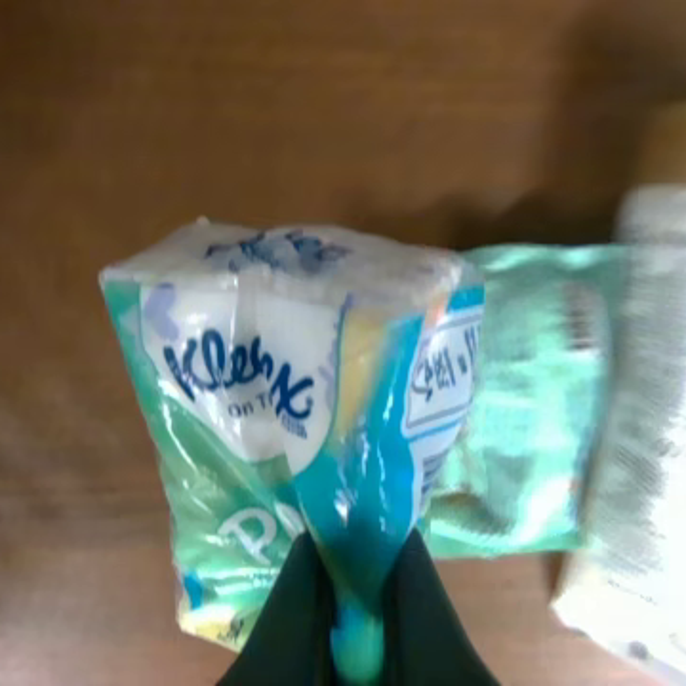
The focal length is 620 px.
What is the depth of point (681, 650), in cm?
22.7
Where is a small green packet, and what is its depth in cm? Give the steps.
Pixel: (505, 494)
Edges: (499, 555), (549, 247)
Size in the image = √((549 − 499)² + (555 − 247)²) = 312 px
Physical size ≈ 11.4 cm
Distance = focal length × physical size / size in the image = 620 × 11.4 / 312 = 22.7 cm
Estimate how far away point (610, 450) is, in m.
0.226
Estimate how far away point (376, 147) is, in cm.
23.1
